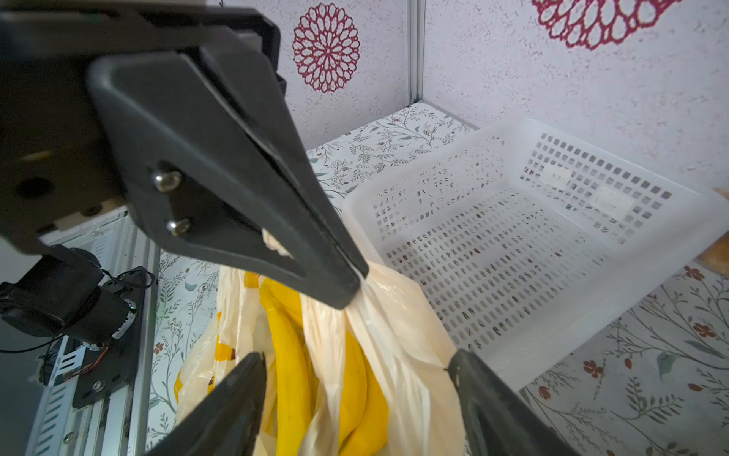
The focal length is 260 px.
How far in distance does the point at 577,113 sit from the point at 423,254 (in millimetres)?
351

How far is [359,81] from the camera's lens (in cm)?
68.8

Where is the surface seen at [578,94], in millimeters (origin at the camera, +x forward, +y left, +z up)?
(422, -360, 199)

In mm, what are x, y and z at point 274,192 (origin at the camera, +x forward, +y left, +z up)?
(67, 23, 8)

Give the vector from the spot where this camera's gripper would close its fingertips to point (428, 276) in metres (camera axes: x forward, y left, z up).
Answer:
(0.276, -0.096, -0.021)

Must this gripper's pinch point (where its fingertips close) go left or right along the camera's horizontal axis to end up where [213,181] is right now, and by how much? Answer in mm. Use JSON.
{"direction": "left", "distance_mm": 38}

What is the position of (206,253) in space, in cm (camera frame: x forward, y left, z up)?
(9.1, 5.6, -1.0)

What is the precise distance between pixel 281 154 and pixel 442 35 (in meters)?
0.707

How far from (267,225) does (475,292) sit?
0.342 m

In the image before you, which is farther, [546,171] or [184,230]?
[546,171]

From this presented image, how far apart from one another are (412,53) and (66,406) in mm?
911

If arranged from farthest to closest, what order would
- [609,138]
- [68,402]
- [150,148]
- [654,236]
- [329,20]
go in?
[329,20], [609,138], [68,402], [654,236], [150,148]

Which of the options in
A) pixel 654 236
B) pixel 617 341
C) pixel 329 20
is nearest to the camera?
pixel 617 341

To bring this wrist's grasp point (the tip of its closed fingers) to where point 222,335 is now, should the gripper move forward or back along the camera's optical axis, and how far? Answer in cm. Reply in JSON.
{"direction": "forward", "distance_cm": 13.4}

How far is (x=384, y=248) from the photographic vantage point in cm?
40.8

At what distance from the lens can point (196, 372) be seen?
9.93 inches

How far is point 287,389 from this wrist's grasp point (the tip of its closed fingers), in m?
0.219

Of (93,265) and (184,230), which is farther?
(93,265)

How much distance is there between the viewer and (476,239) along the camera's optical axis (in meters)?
0.399

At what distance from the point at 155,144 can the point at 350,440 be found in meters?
0.282

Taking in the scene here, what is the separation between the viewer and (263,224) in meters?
0.070

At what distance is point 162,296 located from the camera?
1.393 feet

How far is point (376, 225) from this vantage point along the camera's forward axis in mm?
383

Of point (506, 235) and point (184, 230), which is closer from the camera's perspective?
point (184, 230)

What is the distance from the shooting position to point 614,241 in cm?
35.2

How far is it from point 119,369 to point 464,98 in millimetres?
801

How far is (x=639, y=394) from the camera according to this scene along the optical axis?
255 mm
